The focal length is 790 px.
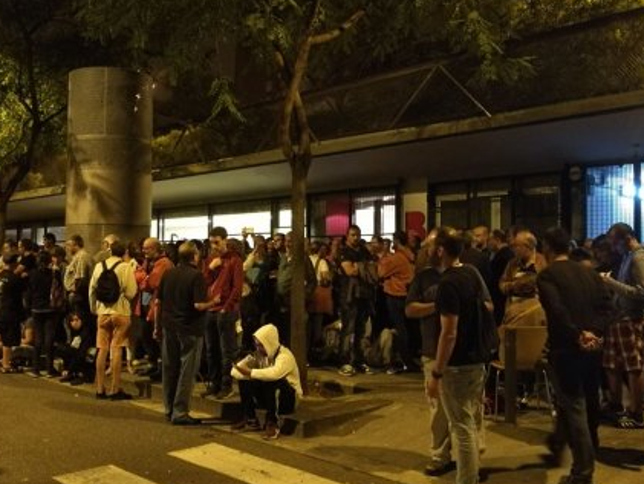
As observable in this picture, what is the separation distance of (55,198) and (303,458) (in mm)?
17397

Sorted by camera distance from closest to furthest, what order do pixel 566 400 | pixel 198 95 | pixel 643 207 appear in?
pixel 566 400, pixel 643 207, pixel 198 95

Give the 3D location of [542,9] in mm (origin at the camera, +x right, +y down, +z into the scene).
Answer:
(4416, -4666, 16300)

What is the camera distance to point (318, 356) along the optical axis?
11.7 metres

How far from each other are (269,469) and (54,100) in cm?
1311

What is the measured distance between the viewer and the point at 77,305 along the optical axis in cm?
1095

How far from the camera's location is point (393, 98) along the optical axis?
15.6 metres

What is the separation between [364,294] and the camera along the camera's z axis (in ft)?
36.9

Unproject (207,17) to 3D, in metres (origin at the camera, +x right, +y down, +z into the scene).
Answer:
(-1.39, -2.71, 9.51)

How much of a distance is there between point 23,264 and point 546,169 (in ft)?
32.0

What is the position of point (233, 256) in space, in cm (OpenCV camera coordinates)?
(-110, 18, 979)

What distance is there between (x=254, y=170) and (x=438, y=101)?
15.3 ft

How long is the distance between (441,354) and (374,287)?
5.54 metres

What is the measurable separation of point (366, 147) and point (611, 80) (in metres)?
4.21

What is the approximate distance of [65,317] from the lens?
1156cm

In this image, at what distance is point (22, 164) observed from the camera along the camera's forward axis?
683 inches

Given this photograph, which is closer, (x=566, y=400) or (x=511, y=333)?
(x=566, y=400)

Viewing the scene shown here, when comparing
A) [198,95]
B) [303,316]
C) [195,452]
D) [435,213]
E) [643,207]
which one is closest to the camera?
[195,452]

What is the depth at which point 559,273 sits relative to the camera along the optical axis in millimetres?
6339

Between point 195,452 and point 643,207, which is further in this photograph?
point 643,207

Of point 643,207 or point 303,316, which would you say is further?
point 643,207

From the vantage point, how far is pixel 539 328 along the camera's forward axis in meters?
7.75

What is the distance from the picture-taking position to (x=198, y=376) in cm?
1078
